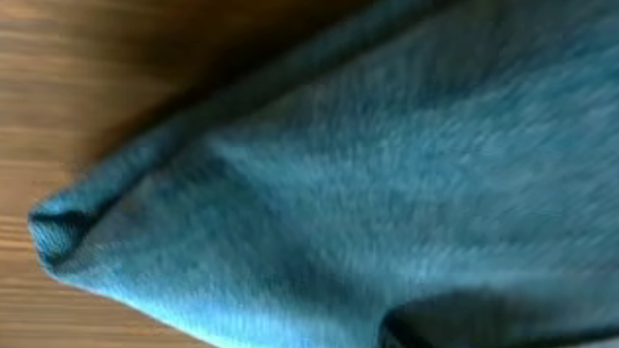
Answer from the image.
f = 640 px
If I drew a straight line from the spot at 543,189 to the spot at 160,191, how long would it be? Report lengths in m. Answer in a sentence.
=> Measured point to point, the spot at 543,189 and the spot at 160,191 are 0.062 metres apart.
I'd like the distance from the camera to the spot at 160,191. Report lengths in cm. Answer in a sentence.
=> Along the camera's viewing axis, the spot at 160,191 is 10.5 centimetres out.
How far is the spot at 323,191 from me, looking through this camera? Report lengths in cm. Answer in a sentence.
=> From the viewpoint of this photo, the spot at 323,191 is 10.6 centimetres away.
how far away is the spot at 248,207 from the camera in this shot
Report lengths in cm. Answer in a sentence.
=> The spot at 248,207 lies at roughly 10.7 centimetres from the camera.
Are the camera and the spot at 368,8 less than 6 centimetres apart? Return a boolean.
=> False
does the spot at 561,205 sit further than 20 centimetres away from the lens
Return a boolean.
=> False
